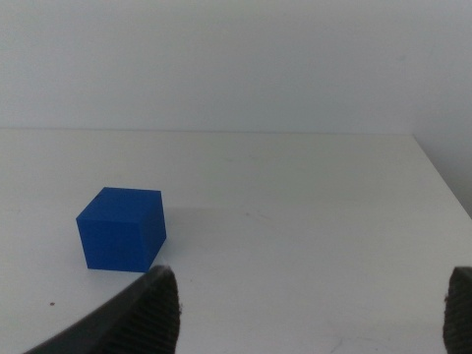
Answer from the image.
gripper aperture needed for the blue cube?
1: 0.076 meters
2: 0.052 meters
1
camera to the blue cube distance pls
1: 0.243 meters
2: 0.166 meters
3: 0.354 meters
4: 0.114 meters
3
